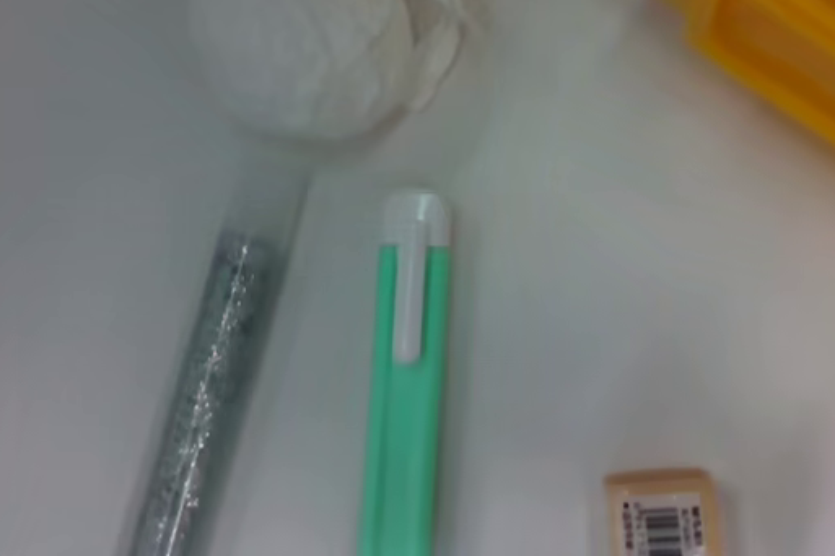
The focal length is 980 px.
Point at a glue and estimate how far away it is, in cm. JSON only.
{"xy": [404, 377], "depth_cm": 21.1}
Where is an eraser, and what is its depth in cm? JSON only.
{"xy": [661, 514], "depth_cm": 20.4}
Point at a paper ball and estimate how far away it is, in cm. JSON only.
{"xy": [326, 20], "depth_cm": 20.6}
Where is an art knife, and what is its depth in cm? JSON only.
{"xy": [406, 426], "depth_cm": 21.0}
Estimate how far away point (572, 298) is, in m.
0.220
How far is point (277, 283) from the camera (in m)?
0.223
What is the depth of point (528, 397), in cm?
21.8
